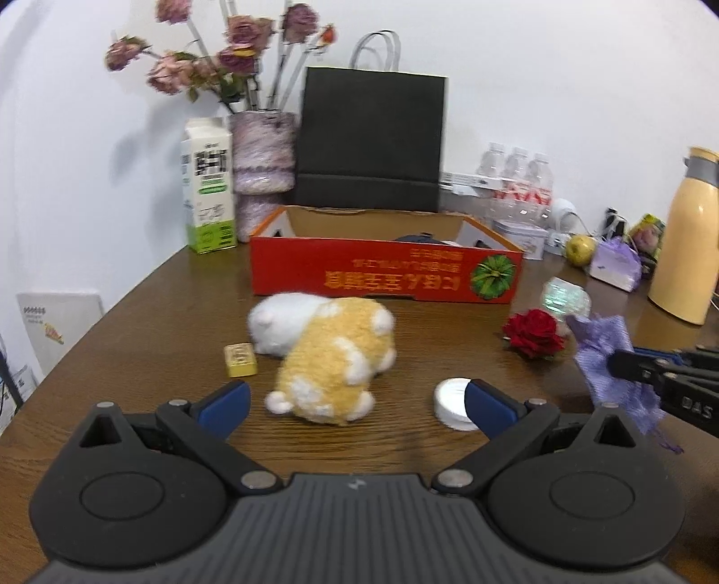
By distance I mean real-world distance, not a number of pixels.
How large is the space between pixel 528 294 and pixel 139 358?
0.484 m

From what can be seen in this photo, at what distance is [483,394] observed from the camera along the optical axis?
0.388 ft

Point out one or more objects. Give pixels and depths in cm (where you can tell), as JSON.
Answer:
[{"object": "red open cardboard box", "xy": [387, 274], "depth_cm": 37.4}, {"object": "white bottle cap", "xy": [452, 402], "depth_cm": 20.8}, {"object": "yellow flask", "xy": [688, 238]}, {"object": "small yellow block", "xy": [241, 360], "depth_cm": 24.6}, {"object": "white plush toy", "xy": [281, 321], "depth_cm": 24.8}, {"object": "milk carton", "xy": [209, 202], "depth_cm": 50.1}]

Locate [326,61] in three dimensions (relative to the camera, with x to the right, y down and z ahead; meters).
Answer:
(-0.064, -0.482, 0.551)

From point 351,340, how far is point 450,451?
0.096 m

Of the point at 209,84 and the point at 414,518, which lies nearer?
the point at 414,518

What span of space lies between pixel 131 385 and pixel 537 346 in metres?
0.354

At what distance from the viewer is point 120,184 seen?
0.603 m

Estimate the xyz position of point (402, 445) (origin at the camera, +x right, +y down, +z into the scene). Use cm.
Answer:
(2.8, 9.1, 19.3)

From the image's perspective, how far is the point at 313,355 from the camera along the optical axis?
0.195 metres

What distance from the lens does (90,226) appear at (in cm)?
62.9

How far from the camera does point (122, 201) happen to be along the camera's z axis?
62.0cm

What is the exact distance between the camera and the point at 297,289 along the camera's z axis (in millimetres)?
378

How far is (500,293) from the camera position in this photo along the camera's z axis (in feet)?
1.283

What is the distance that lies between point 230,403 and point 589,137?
94.5 cm

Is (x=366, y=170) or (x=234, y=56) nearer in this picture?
(x=234, y=56)

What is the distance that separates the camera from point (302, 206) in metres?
0.556

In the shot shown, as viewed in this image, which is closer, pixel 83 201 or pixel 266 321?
pixel 266 321
